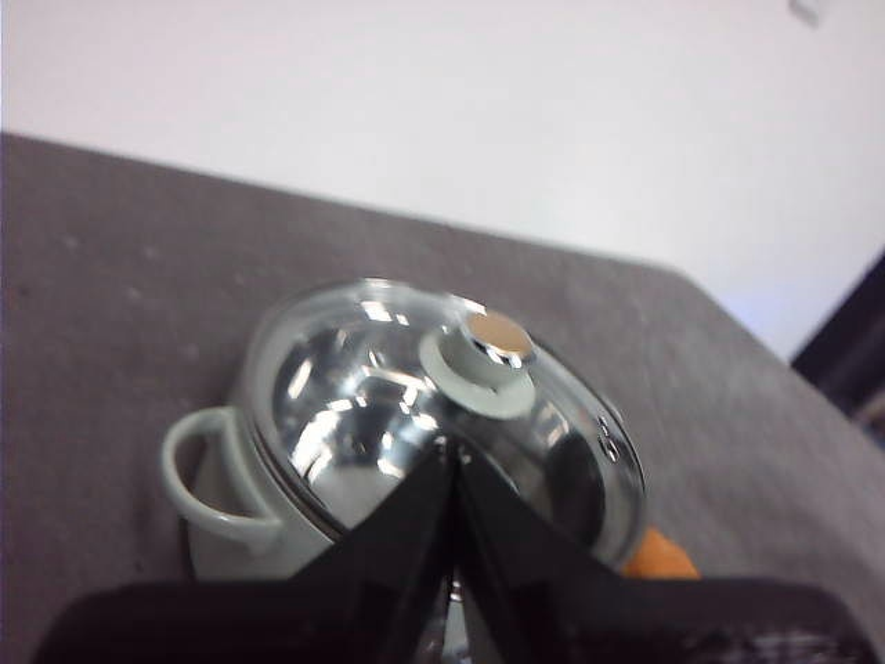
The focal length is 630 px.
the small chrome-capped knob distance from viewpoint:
31.5 centimeters.
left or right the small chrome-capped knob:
Right.
